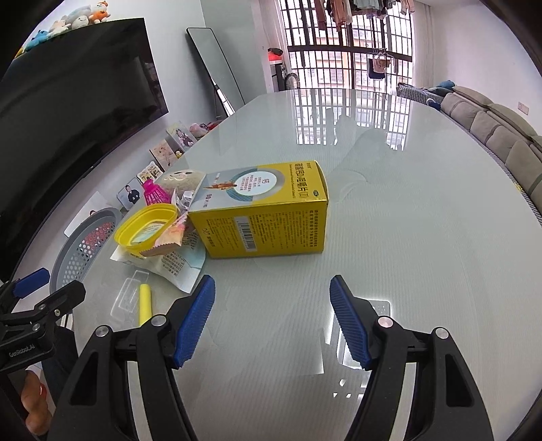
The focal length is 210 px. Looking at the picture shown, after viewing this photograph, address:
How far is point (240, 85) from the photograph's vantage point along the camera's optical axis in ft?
5.90

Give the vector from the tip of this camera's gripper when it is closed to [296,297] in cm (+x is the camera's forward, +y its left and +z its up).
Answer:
(4.2, -2.0, -2.0)

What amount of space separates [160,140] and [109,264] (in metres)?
1.33

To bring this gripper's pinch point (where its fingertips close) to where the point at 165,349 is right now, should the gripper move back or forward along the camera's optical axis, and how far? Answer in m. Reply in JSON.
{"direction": "back", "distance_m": 0.069}

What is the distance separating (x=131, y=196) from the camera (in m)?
0.97

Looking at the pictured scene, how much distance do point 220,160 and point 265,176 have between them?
22.8cm

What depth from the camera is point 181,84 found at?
4.249 feet

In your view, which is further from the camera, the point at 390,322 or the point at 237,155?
the point at 237,155

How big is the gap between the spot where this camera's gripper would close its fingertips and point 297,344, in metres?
0.06

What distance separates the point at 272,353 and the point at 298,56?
13.443ft

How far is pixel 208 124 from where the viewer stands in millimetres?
1652

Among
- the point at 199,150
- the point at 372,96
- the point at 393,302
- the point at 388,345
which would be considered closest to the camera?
the point at 388,345

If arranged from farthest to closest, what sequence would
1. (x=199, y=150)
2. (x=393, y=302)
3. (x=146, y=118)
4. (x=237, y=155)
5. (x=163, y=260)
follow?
(x=146, y=118)
(x=199, y=150)
(x=237, y=155)
(x=163, y=260)
(x=393, y=302)

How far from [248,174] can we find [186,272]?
0.365 feet

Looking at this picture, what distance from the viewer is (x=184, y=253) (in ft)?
0.63

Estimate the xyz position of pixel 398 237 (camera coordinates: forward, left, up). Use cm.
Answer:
(19.6, -13.6, -0.7)

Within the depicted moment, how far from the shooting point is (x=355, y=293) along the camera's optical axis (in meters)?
0.16

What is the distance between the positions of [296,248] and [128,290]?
0.20 metres

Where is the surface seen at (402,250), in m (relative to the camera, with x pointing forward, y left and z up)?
(0.184, -0.134, -0.020)

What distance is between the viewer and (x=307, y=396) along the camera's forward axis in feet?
0.37

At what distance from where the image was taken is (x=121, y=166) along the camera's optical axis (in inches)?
37.23

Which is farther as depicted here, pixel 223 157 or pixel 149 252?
pixel 223 157

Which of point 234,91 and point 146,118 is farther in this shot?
point 234,91

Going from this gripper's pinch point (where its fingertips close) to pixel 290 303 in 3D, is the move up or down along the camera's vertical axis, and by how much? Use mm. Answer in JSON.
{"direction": "down", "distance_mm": 25}

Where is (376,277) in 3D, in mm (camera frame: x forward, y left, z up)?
(170, -95, -42)

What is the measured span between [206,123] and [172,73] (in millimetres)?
654

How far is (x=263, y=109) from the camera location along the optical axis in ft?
2.01
